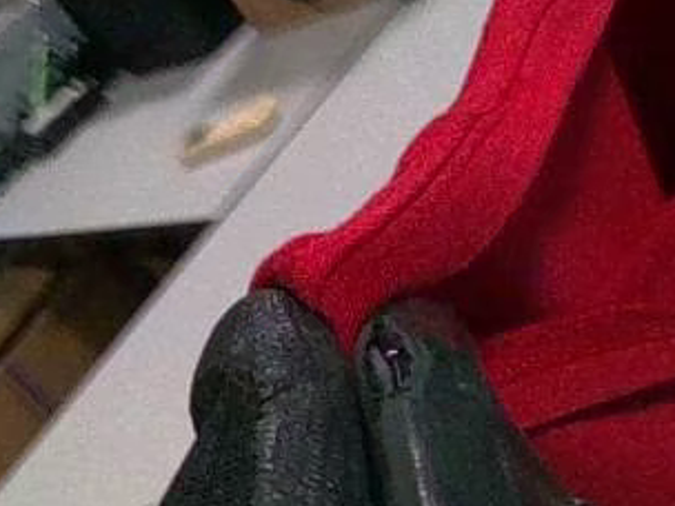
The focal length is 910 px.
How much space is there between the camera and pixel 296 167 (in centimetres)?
81.6

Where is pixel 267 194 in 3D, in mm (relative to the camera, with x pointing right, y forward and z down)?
(-64, 811, -52)

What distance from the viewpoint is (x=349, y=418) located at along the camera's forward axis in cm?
7.2

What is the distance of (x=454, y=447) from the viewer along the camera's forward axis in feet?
0.219

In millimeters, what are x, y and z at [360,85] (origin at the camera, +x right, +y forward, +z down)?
(20, 863, -158)

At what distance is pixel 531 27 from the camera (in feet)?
0.356

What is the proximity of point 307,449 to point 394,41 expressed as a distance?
0.854 m

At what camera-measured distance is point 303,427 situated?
0.222 feet

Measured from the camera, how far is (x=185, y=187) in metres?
0.913

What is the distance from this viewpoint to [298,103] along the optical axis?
0.906m

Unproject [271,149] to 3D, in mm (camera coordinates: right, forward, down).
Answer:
(-64, 864, -98)

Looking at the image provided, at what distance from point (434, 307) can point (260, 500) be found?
0.030 meters

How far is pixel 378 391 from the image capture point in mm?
74

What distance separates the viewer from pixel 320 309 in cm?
8.4
